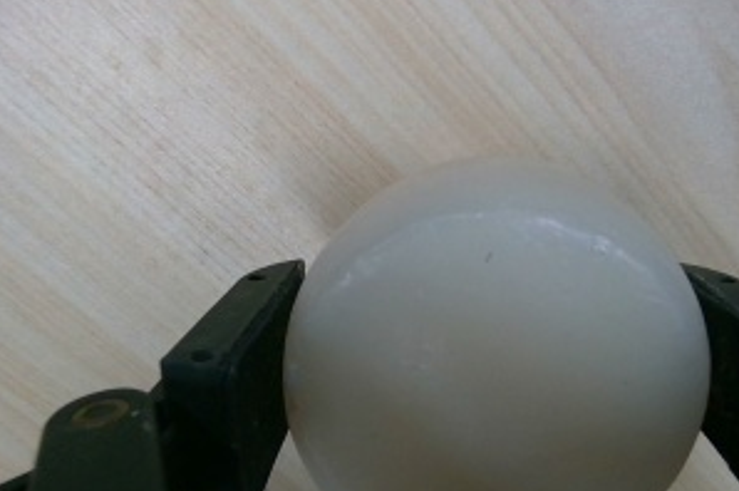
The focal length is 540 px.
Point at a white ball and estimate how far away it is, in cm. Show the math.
Location: (499, 348)
Edge pixels: (286, 359), (708, 359)
Span in the image = 708 - 286 = 422 px
True span ~ 6.1 cm
Distance = focal length * true span / span in the image = 540 * 6.1 / 422 = 7.8 cm
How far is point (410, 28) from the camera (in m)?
0.12
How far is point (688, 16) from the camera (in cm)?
11.8
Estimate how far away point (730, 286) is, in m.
0.09
